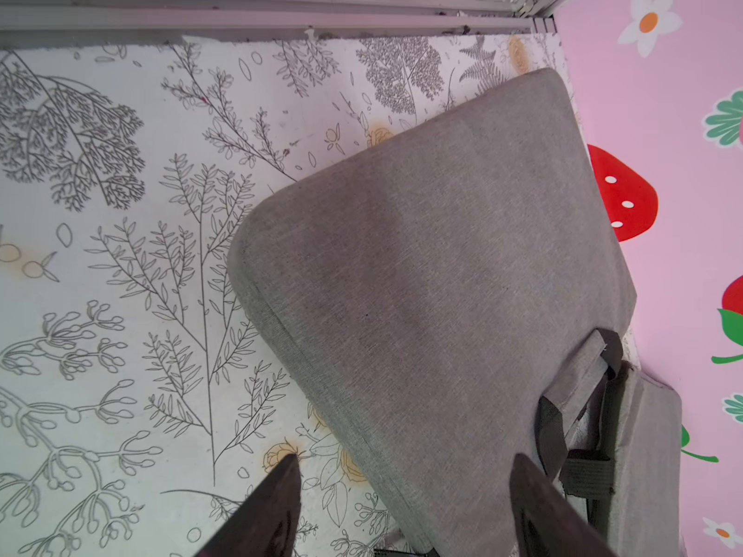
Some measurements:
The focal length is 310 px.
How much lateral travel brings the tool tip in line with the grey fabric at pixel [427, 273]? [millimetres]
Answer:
right 11
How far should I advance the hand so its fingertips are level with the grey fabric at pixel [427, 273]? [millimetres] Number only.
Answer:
116
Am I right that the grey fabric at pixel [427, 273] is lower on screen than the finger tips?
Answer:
no
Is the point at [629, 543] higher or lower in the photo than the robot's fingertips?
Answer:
lower
